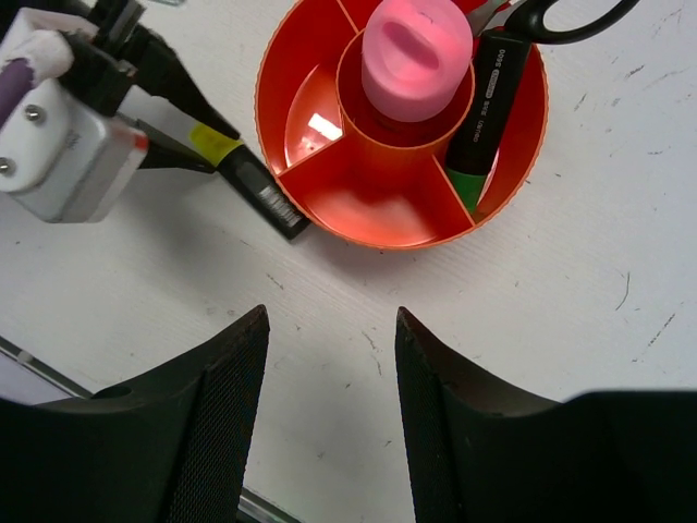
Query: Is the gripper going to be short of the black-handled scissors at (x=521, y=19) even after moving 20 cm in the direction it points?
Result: no
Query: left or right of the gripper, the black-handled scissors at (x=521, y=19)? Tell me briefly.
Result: Right, no doubt.
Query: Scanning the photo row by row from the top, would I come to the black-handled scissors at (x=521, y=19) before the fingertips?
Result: Yes.
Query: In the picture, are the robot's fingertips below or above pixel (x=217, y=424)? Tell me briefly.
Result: The robot's fingertips appear above pixel (x=217, y=424) in the picture.
